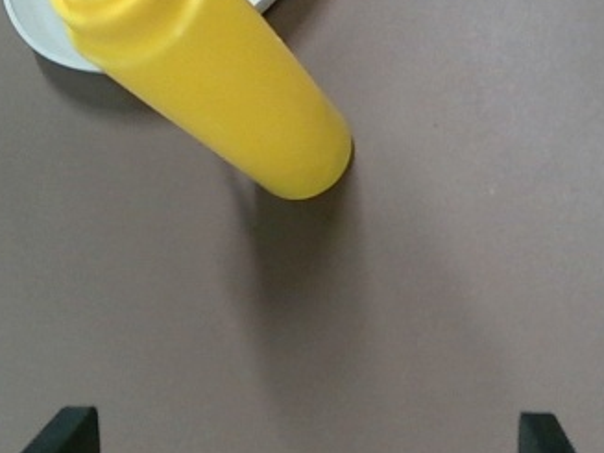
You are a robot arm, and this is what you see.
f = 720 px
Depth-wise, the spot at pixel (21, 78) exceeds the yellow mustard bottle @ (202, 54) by 0.200 metres.
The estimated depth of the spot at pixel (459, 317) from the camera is 0.280 metres.
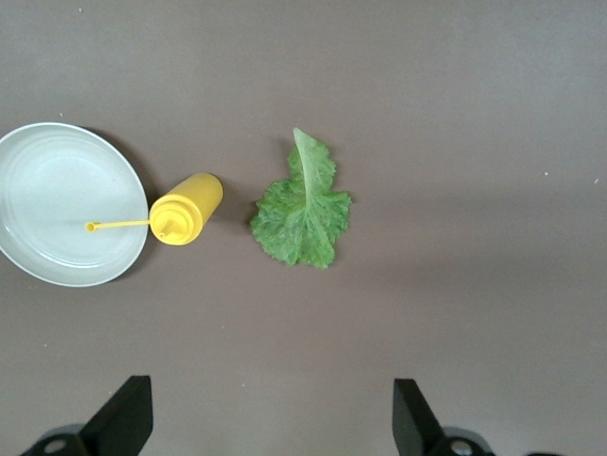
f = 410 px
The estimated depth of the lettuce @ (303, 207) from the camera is 0.491 metres.
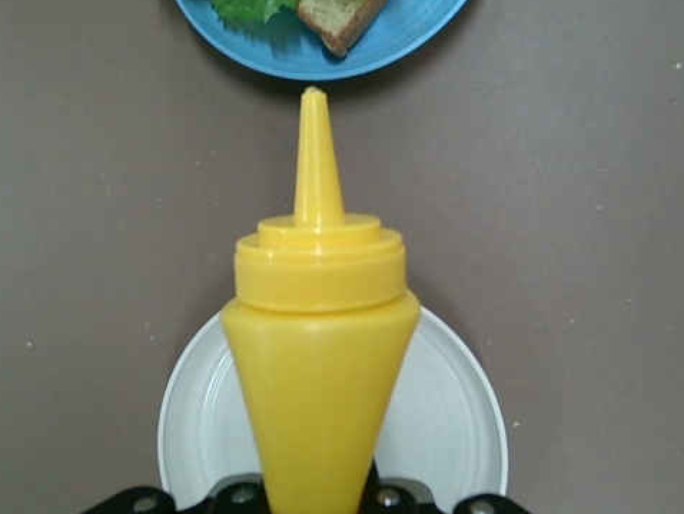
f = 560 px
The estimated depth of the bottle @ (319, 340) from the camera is 0.105 metres.
